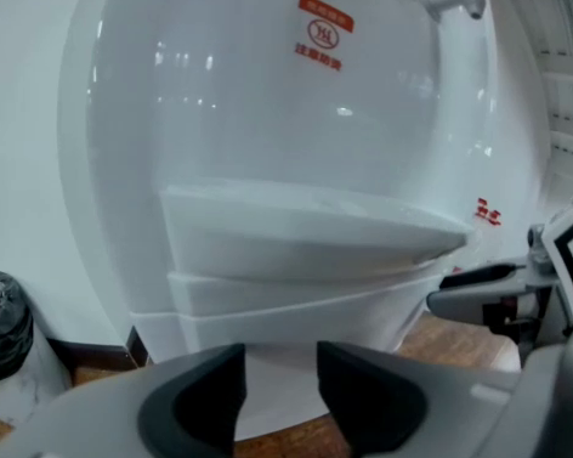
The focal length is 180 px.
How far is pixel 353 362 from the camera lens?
73mm

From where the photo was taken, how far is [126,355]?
23.7 cm

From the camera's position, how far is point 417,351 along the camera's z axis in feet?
1.487

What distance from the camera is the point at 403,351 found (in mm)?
452

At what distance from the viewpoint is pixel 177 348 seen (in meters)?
0.089

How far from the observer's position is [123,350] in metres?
0.231

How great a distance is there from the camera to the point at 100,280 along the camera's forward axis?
0.712 feet

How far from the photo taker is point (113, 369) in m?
0.229

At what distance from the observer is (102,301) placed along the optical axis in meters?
0.212
